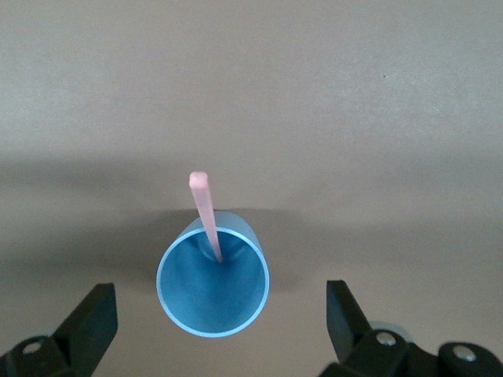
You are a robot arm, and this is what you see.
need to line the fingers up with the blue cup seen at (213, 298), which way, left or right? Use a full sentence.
Compared with the jaws, the blue cup seen at (213, 298) is off to the left.
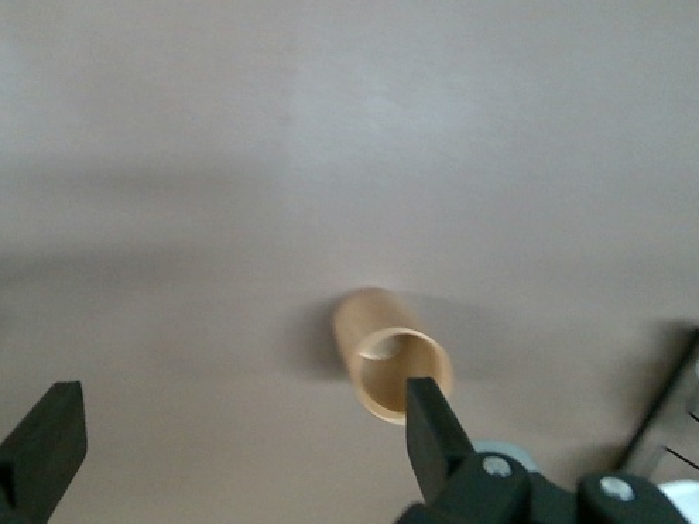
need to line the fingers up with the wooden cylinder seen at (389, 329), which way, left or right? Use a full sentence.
Compared with the jaws, the wooden cylinder seen at (389, 329) is off to the right.
